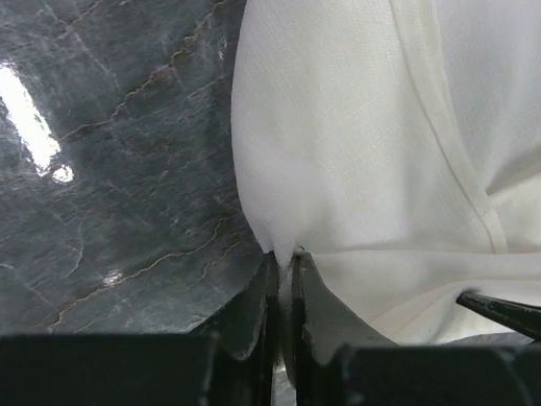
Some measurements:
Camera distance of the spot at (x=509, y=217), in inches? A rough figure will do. 8 in
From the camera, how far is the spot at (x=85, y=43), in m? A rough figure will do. 0.12 m
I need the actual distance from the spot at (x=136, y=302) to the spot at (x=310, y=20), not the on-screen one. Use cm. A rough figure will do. 11 cm
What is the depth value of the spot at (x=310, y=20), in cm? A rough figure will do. 13 cm
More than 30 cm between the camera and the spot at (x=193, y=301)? No
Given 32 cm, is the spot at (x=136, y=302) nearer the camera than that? Yes
